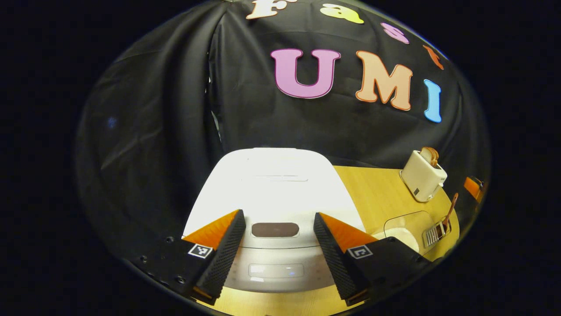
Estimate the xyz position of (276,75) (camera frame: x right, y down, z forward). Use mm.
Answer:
(-15, -418, 508)

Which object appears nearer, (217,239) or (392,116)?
(217,239)

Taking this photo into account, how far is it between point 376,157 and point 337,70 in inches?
20.89

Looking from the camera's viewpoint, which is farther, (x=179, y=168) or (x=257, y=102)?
(x=257, y=102)

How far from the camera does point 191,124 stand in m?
0.495

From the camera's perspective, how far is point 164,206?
0.391 metres

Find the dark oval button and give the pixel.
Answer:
[275,229]

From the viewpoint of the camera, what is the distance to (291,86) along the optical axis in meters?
0.522

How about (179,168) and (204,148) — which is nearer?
(179,168)

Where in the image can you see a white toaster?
(423, 175)

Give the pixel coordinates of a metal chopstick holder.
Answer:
[434,233]

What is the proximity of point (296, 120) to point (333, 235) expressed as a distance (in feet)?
1.879

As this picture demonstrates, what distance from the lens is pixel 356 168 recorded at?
0.556 meters

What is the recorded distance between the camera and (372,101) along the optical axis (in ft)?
1.509

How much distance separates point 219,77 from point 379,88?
71.3 centimetres

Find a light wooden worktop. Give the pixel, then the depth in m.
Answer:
[372, 193], 0.418 m

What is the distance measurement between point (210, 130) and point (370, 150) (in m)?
0.809

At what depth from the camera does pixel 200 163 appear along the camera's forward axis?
59.6 cm

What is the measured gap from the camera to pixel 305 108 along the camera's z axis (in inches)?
22.19

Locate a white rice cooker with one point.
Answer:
(267, 184)

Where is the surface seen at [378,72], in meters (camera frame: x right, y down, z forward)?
(0.419, -0.422, 0.364)

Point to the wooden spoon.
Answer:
(452, 205)

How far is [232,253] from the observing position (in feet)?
0.304
